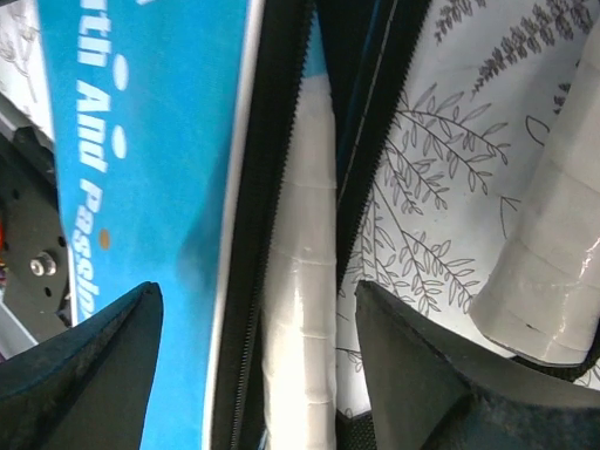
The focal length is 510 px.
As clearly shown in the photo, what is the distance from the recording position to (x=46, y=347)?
9.2cm

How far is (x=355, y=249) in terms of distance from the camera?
0.181 metres

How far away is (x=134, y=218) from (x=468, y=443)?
137 mm

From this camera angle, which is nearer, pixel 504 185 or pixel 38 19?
pixel 504 185

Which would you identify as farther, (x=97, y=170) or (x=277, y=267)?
(x=97, y=170)

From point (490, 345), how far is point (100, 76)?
158 millimetres

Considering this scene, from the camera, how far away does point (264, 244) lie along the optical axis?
0.150 m

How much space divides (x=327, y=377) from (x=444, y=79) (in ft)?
0.338

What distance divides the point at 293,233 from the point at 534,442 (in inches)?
4.19

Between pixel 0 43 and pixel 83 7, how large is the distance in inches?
4.23

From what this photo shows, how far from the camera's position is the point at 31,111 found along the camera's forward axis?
250 millimetres

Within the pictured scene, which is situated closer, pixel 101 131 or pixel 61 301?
pixel 101 131

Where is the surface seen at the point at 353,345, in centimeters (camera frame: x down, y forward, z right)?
(4.5, 19.3, 2.0)

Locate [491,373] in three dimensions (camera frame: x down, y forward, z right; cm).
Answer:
(2.4, 8.2, 3.0)

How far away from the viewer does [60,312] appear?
0.281 meters

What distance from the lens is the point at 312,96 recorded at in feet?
0.476

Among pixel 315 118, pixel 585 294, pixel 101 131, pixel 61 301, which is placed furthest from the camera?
pixel 61 301

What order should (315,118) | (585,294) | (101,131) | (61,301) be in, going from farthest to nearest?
(61,301), (101,131), (315,118), (585,294)

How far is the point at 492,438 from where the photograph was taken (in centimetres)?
6.3

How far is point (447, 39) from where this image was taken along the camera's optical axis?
5.78 inches

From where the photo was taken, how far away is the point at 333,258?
16.5 centimetres

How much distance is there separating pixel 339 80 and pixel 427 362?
0.097 m

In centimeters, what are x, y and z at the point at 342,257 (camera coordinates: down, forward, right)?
(1.1, 18.1, 1.5)
